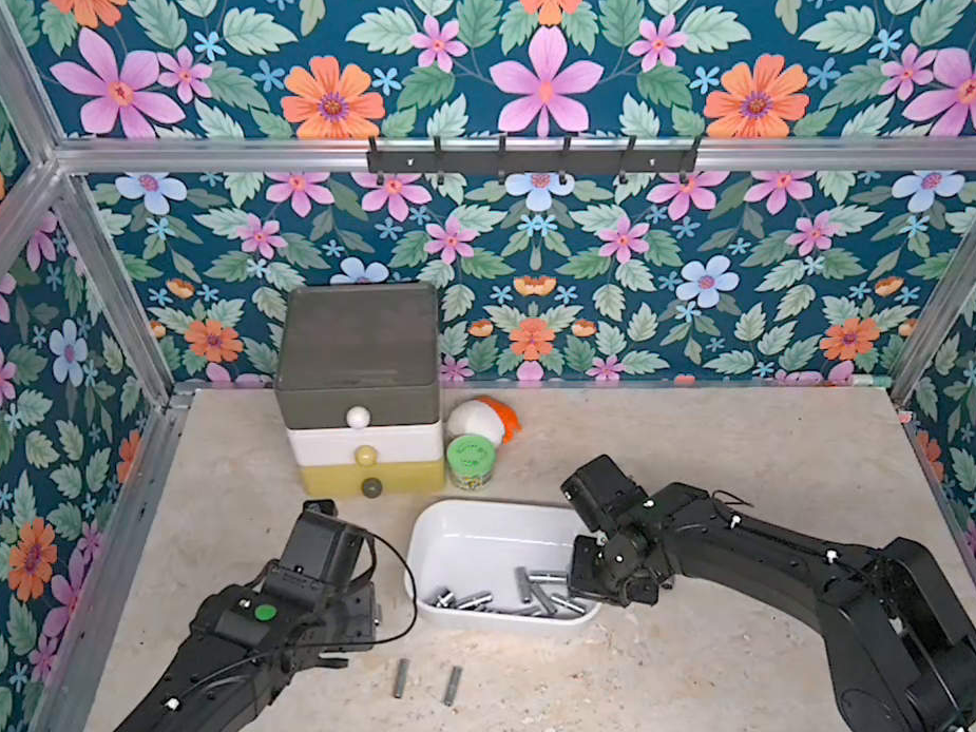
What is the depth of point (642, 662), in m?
0.942
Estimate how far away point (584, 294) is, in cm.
114.4
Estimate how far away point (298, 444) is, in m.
1.007
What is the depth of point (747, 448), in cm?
114.7
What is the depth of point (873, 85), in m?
0.902
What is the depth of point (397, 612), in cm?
97.9
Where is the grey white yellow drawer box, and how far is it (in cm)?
(359, 383), 94.2 cm
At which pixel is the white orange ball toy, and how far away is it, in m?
(485, 417), 1.121 m
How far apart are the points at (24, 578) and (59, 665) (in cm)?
13.0
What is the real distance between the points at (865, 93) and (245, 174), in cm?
76.1
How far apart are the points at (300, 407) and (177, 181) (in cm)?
33.8
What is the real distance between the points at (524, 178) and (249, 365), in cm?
52.9
